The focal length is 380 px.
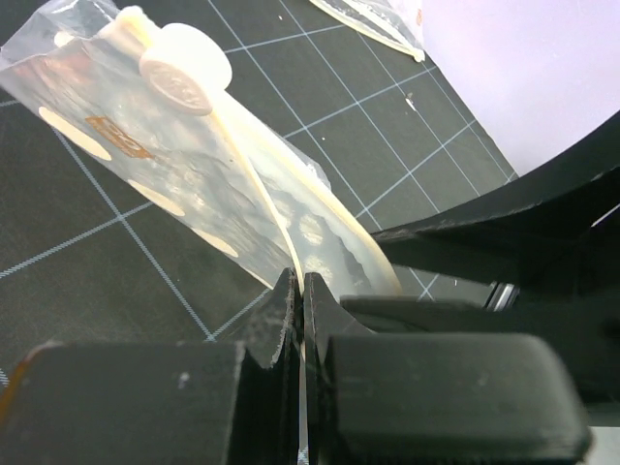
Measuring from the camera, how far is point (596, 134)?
0.119 m

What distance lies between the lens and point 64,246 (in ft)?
0.810

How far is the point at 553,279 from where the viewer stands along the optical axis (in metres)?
0.151

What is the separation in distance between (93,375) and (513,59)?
725mm

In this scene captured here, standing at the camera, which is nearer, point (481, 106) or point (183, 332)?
point (183, 332)

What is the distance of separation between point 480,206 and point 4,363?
0.848 ft

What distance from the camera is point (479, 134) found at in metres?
0.610

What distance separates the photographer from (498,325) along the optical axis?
0.377 feet

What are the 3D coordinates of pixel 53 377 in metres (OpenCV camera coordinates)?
(-0.022, 0.012, 0.032)

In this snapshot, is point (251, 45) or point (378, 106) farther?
point (378, 106)

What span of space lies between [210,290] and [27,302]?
11.2cm

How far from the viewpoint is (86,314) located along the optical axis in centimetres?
23.9

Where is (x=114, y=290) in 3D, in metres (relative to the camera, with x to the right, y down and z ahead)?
(-0.131, 0.037, 0.253)

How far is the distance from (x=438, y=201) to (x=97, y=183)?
37.9 centimetres

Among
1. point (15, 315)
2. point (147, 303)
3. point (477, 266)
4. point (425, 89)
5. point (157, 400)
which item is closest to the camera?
point (157, 400)

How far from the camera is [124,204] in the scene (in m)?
0.277

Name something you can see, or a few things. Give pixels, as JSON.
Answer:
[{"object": "cream zipper strip", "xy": [261, 192]}, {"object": "white round knob", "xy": [185, 66]}]

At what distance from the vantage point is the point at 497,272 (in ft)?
0.566
